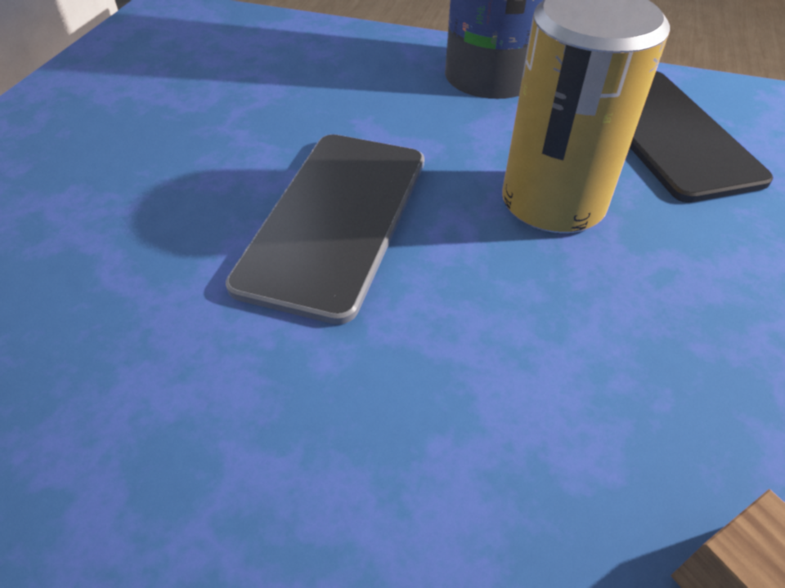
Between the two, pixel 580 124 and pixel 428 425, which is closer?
pixel 428 425

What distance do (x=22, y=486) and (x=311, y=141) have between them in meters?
0.277

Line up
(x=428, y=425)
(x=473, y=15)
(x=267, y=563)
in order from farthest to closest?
(x=473, y=15)
(x=428, y=425)
(x=267, y=563)

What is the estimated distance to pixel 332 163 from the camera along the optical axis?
16.06 inches

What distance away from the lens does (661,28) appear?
11.57 inches

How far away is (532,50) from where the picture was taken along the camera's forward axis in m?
0.314

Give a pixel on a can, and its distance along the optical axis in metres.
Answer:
[579, 108], 0.310 metres

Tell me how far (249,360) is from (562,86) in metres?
0.208

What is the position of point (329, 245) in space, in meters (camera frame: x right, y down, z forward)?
(-0.036, -0.028, 0.356)

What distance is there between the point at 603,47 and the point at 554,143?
0.182 ft

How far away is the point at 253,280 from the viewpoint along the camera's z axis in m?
0.337

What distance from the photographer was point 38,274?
1.149 ft

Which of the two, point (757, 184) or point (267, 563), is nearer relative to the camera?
point (267, 563)

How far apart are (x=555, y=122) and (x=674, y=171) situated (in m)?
0.131

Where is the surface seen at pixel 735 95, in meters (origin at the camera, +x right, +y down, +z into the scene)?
(0.269, -0.155, 0.484)

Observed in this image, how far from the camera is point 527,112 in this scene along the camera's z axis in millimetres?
333

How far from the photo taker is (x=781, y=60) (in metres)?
2.044

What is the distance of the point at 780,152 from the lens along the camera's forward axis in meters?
0.434
